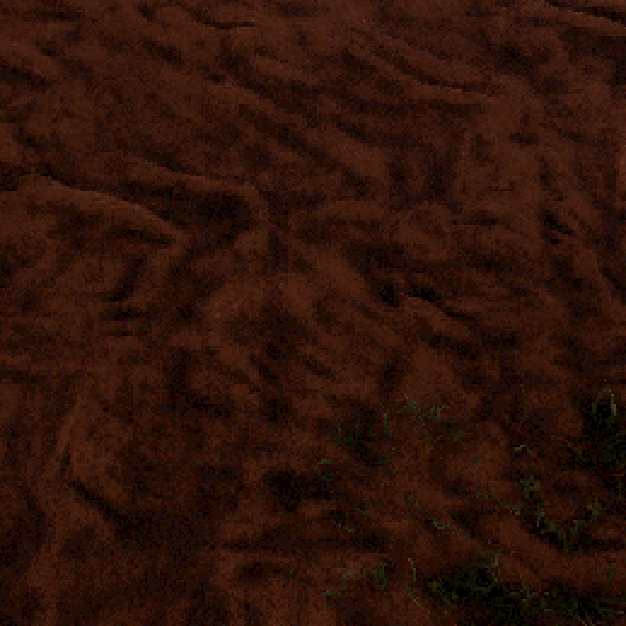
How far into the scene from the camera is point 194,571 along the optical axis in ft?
4.51

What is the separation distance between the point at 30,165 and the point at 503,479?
1.16 meters

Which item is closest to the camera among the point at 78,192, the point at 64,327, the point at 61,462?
the point at 61,462

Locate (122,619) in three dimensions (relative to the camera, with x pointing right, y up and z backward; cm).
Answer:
(-32, -50, -132)

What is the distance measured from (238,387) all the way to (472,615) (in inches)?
22.6

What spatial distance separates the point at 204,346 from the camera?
1.51m

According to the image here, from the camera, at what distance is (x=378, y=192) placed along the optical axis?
5.72ft

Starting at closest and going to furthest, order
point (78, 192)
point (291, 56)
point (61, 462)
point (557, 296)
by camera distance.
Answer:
point (61, 462)
point (78, 192)
point (557, 296)
point (291, 56)

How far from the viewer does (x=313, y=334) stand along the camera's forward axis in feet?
5.13

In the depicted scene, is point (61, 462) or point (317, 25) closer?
point (61, 462)

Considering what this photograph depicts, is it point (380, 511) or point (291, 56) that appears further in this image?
point (291, 56)

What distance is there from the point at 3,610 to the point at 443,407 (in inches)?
33.2

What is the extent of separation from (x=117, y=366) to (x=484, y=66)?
4.00 feet

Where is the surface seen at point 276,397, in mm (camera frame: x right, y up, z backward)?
(-73, -158, -1514)

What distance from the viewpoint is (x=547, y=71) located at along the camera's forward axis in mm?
1995

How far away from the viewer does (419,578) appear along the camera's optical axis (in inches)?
56.3

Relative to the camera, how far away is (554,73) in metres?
2.00

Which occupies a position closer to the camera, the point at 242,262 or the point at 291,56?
the point at 242,262

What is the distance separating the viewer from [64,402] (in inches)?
56.9

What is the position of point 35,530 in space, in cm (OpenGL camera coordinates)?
(-48, -37, -135)

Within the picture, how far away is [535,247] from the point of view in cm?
174

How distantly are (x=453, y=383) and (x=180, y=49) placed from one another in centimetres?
103

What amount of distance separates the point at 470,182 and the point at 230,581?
101cm
